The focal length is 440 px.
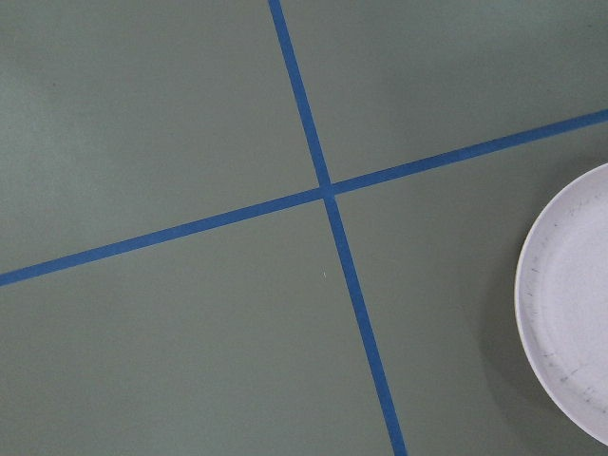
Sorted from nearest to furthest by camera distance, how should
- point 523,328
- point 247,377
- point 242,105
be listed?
1. point 523,328
2. point 247,377
3. point 242,105

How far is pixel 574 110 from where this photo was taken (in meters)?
0.373

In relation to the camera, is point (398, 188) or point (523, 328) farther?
point (398, 188)

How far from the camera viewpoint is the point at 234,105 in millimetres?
386

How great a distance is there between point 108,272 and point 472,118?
0.336m

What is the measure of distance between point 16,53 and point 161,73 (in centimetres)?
13.9

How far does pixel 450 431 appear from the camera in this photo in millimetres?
350

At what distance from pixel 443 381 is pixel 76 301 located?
0.311 metres

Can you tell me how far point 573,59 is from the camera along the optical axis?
1.238 feet

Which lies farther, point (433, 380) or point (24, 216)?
point (24, 216)

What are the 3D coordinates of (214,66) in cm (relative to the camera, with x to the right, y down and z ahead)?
(-8.0, -14.5, 39.1)

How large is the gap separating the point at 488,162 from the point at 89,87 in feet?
1.164

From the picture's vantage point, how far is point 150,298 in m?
0.372

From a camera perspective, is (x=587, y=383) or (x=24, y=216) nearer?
(x=587, y=383)

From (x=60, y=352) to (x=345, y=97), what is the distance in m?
0.325

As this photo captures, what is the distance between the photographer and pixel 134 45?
1.302 feet

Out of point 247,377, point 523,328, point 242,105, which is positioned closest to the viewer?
point 523,328

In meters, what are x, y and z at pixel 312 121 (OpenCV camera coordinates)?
(0.007, -0.095, 0.382)

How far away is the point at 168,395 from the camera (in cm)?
36.3

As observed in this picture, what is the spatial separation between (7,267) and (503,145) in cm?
43.8

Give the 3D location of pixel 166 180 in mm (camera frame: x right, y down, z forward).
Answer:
(-119, -44, 382)

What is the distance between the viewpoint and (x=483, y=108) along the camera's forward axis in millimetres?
376

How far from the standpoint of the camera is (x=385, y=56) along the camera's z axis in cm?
38.5
